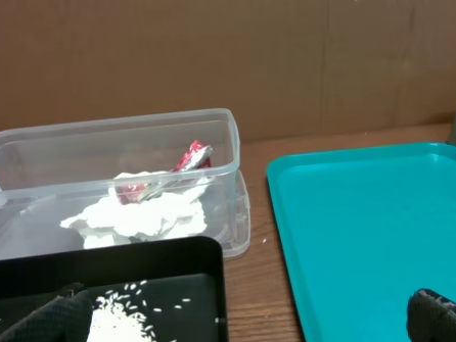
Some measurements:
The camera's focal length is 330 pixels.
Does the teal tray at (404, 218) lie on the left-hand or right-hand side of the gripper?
right
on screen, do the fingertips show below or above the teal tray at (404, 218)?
below
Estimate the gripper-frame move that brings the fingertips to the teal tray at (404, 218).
17.9 centimeters right, then 13.4 centimeters down, then 26.0 centimeters forward
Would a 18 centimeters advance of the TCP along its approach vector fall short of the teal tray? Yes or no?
yes
